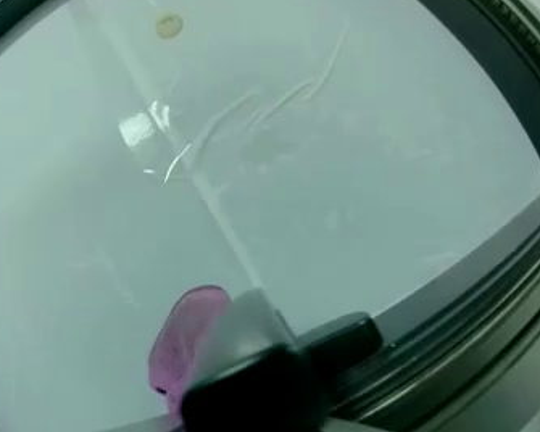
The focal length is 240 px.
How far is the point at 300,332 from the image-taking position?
16.9cm

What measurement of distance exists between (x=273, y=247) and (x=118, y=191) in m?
0.143

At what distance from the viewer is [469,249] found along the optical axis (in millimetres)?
191

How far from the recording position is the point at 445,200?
0.664 feet

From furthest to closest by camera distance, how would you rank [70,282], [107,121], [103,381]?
1. [107,121]
2. [70,282]
3. [103,381]

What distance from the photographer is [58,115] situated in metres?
0.223

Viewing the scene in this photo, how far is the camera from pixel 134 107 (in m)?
0.221

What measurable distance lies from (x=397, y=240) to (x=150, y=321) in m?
0.212

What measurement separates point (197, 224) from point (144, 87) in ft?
0.518

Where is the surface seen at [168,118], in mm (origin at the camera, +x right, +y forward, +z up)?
(-90, 217, 92)

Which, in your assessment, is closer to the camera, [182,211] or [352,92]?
[182,211]

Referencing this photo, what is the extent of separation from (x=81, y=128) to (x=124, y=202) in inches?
4.25

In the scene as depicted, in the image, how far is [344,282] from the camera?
18.0 centimetres

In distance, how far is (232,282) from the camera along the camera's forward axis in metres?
0.178

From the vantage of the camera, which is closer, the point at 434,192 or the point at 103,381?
the point at 103,381

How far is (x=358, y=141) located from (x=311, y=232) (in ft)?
0.310

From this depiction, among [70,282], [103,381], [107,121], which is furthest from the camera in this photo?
[107,121]

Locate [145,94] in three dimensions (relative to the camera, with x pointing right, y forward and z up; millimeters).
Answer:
(-117, 225, 125)

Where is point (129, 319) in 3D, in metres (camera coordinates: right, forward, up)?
(-0.115, 0.167, -0.079)

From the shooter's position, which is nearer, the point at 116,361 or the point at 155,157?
the point at 116,361

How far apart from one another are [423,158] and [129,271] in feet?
0.903

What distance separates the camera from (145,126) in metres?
0.215

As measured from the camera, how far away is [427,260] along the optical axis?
0.187 m
